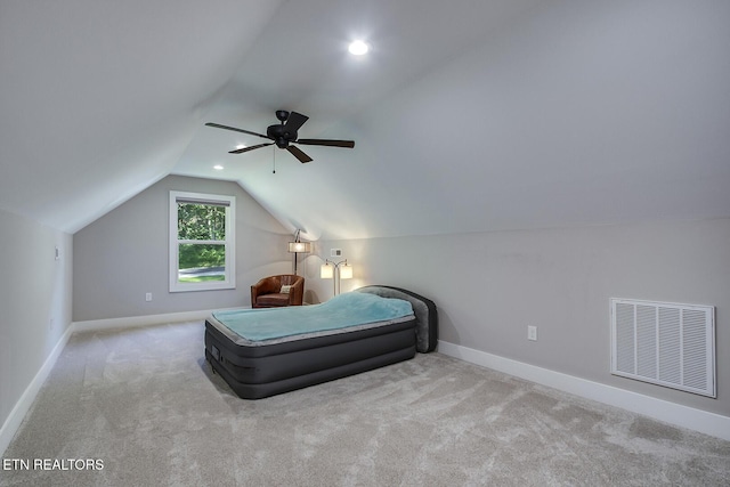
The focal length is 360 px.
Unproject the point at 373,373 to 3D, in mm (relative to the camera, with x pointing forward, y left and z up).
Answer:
(3375, -81, -1227)

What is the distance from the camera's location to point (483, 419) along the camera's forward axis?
2.46 meters

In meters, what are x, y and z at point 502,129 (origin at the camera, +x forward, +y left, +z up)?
(2.55, -0.98, 0.81)

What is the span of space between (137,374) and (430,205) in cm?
331

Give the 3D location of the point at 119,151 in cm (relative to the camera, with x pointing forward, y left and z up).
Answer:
(250, 172, 64)

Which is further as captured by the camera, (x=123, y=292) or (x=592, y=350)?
(x=123, y=292)

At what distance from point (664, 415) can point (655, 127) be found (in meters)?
1.92

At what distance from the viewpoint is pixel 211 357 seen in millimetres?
3531

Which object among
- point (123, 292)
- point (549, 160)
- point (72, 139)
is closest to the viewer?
point (72, 139)

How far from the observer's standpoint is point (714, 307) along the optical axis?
2.28 meters

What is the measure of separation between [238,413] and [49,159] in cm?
194

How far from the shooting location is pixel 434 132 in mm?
2912

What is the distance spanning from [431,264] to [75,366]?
388cm

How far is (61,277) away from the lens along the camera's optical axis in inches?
166

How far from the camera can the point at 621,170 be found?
2369mm

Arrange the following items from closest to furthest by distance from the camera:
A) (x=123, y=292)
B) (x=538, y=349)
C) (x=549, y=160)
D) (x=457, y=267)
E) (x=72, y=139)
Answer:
(x=72, y=139) < (x=549, y=160) < (x=538, y=349) < (x=457, y=267) < (x=123, y=292)

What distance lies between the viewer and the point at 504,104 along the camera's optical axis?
239 centimetres

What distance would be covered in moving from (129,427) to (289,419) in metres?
1.04

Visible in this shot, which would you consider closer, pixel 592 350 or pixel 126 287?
pixel 592 350

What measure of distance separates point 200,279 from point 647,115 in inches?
250

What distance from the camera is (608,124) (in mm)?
2160

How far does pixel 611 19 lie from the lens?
1724 millimetres

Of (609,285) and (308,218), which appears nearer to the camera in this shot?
(609,285)
